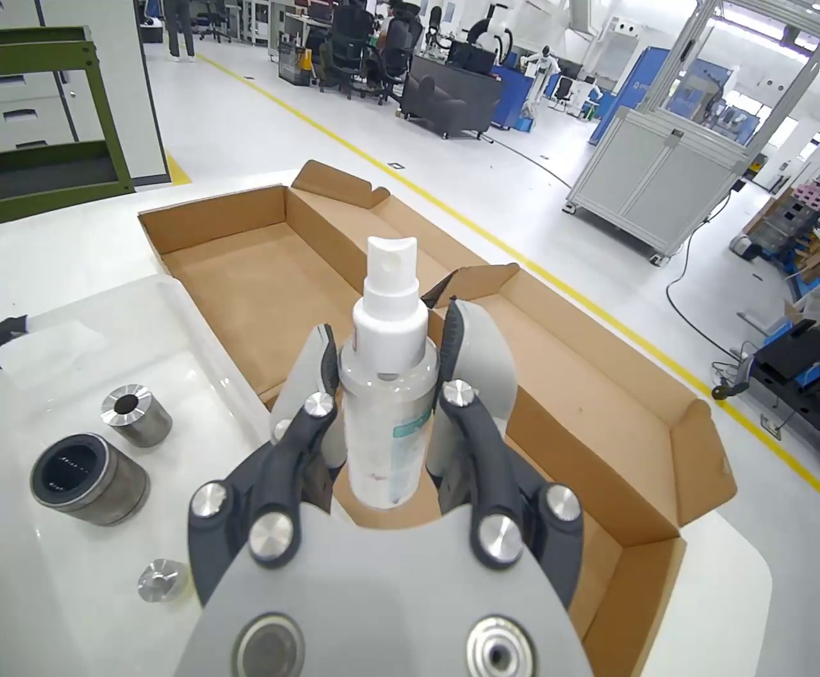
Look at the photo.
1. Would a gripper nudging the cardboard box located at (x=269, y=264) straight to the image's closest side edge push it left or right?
Left
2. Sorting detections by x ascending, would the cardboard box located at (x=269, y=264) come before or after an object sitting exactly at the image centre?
Before
